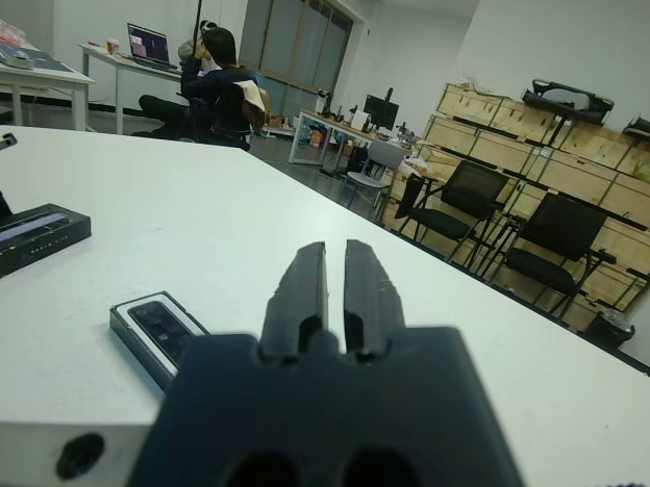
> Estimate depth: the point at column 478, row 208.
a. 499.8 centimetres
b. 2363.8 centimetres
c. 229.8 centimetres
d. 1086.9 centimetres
c
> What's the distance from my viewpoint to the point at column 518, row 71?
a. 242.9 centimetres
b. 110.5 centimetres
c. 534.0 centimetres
a
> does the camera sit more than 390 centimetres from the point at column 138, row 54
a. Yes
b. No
b
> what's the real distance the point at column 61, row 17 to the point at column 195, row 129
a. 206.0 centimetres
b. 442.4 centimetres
a
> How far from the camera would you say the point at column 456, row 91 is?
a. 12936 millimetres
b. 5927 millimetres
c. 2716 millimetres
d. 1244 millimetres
c
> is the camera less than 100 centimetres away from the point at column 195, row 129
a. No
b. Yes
a
